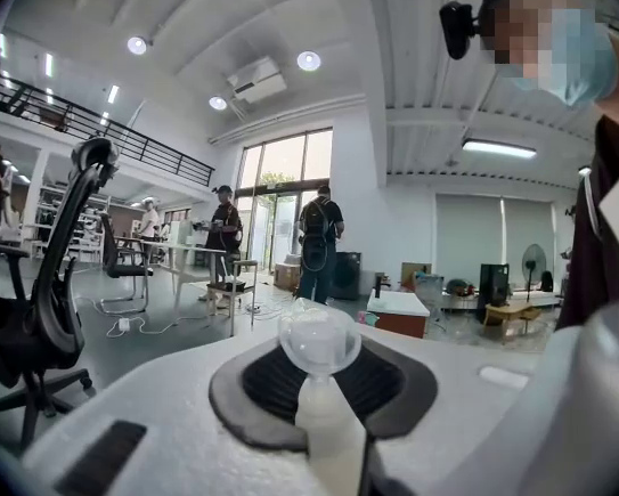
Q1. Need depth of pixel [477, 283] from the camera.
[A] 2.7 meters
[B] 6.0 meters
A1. [A] 2.7 meters

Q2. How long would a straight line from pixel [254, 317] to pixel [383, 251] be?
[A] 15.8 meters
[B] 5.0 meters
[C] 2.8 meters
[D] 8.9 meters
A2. [C] 2.8 meters

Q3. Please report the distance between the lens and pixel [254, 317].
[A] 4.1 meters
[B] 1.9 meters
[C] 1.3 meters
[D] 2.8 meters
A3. [B] 1.9 meters

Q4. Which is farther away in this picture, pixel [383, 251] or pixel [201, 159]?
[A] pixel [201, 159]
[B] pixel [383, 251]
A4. [A] pixel [201, 159]

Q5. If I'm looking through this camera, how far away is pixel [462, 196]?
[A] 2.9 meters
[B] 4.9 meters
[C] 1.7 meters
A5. [A] 2.9 meters

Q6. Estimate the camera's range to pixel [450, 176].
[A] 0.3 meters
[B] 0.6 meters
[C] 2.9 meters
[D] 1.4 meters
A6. [C] 2.9 meters

